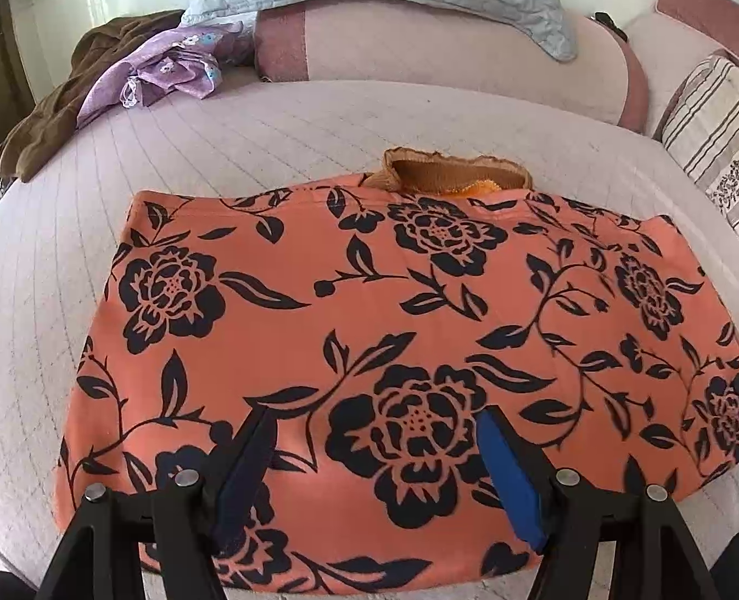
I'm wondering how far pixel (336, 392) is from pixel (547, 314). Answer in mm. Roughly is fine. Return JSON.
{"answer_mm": 113}
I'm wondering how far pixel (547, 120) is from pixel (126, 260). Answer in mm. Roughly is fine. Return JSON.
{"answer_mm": 521}
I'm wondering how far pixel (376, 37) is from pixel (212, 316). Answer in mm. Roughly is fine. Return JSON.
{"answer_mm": 470}
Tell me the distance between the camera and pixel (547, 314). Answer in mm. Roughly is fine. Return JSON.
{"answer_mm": 158}
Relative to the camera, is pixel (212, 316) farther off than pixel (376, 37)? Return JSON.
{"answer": false}
